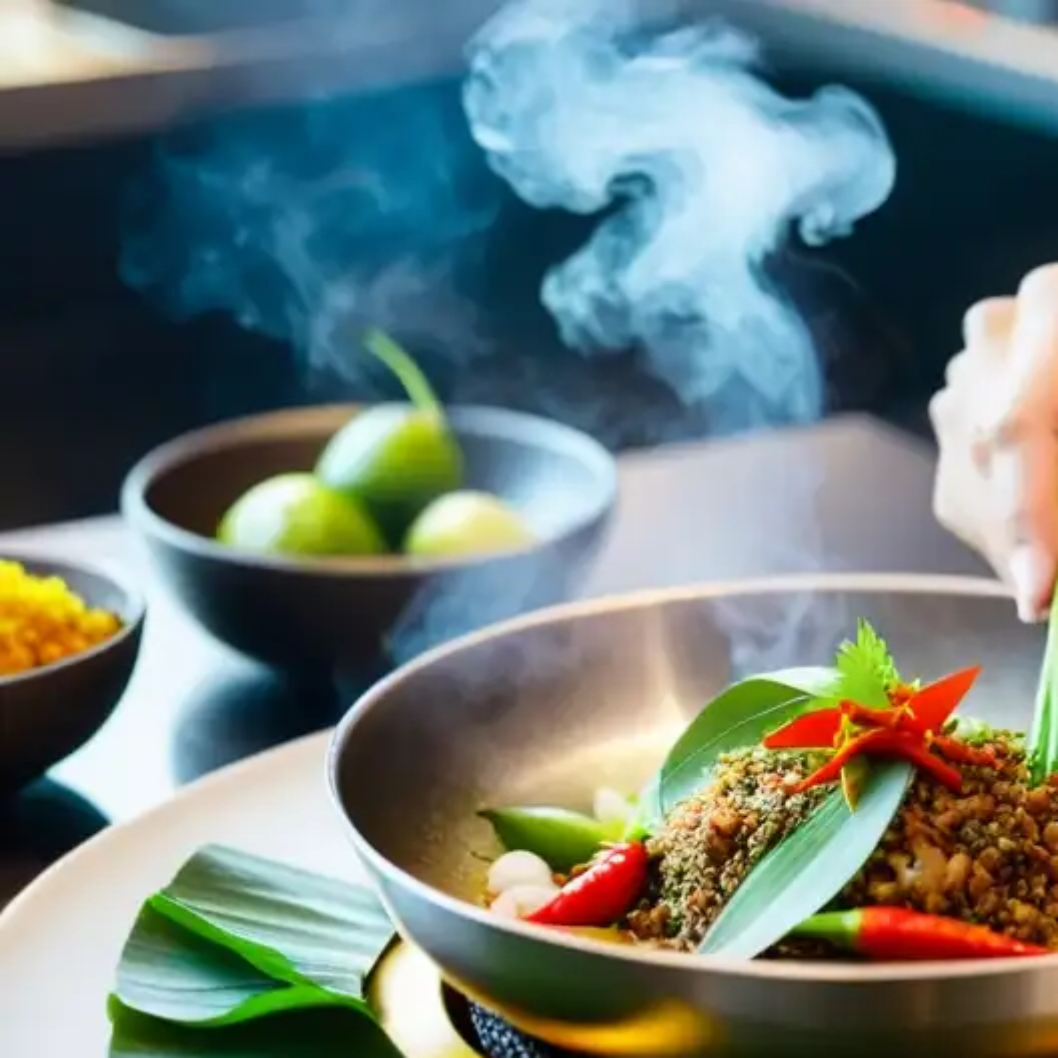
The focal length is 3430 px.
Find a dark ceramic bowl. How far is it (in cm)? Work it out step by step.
Position in the image: (363, 590)
Opposite edges: (151, 558), (606, 527)
Apparent span = √((606 - 151)² + (558 - 527)²) = 456 px
Real span ≈ 13.7 cm
Depth = focal length · real span / apparent span = 3430 · 13.7 / 456 = 103.1 cm
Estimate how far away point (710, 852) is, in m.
0.809
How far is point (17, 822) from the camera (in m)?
0.935
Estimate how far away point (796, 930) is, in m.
0.773
